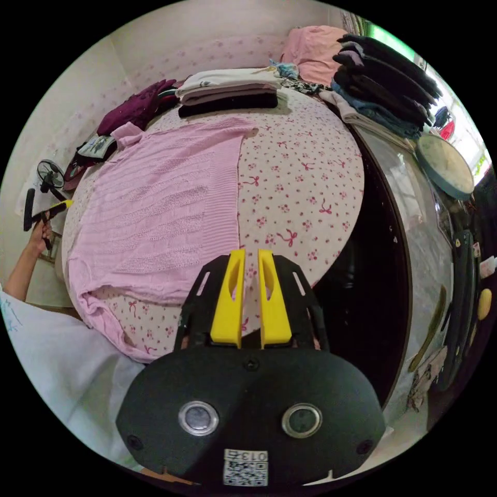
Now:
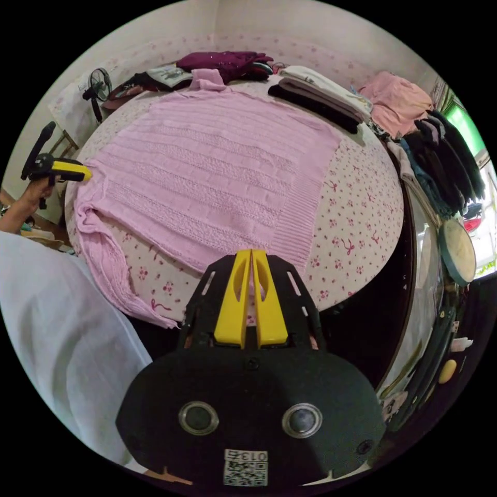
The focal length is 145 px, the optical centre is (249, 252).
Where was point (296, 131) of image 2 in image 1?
[208, 144]
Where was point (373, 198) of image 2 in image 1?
[312, 164]
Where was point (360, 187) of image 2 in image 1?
[290, 161]
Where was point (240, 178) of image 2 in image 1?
[165, 226]
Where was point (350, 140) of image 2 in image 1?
[270, 116]
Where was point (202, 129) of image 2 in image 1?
[131, 192]
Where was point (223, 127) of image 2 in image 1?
[145, 181]
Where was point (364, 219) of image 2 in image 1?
[304, 194]
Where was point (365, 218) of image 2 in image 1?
[304, 193]
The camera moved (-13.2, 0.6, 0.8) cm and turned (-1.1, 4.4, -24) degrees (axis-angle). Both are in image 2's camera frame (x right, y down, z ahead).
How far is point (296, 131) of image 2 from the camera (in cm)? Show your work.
Same point in image 1: (208, 144)
Lens distortion: too large to triangulate
Depth by eye ≈ 29.6 cm
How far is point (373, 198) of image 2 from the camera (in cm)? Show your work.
Same point in image 1: (312, 164)
Lens distortion: too large to triangulate
Depth by eye ≈ 27.6 cm
